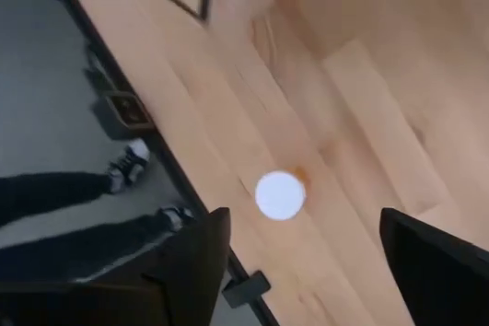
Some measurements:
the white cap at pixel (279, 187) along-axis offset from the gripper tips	6 inches
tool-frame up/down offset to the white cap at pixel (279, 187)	2 inches down
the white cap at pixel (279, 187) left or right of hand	left
